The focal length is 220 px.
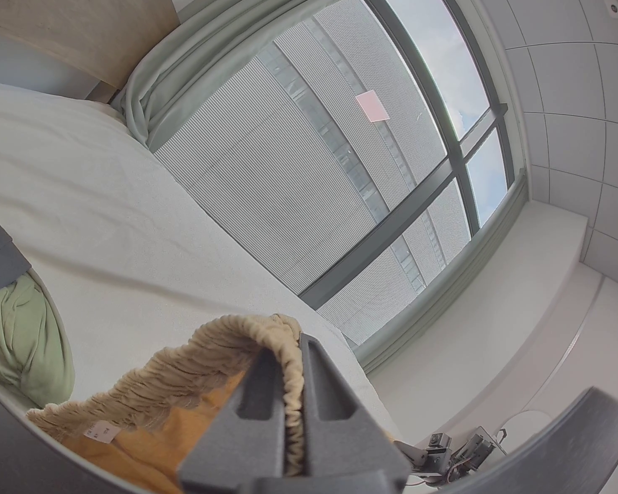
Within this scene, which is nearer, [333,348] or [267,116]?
[267,116]

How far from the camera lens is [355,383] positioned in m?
0.977

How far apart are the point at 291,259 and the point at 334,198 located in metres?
0.471

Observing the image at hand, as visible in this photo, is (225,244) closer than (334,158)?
Yes

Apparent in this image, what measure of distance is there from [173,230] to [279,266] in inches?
33.86

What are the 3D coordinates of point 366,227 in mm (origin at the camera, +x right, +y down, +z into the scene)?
(405, -131, 1513)

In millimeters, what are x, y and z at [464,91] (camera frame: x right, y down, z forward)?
(1359, -1257, 1345)

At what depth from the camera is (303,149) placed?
111.7 centimetres

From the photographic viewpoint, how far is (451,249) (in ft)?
5.942

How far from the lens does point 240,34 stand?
2.065 ft

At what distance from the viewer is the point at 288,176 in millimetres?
1155

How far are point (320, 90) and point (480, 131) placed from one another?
1.533 meters

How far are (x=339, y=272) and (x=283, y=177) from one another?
2.430 feet

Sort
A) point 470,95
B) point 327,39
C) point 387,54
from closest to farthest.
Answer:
point 327,39
point 387,54
point 470,95

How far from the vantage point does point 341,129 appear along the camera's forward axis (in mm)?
1143

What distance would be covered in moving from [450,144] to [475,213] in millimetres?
751

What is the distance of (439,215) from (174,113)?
1876 mm

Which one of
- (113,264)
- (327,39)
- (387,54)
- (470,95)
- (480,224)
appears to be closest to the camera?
(113,264)

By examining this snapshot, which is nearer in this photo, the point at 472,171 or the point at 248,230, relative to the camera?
the point at 248,230

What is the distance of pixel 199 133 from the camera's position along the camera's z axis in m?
0.882

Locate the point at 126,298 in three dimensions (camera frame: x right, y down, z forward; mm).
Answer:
(-286, 90, 274)

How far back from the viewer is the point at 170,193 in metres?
0.707

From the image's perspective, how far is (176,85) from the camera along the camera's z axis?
646 mm
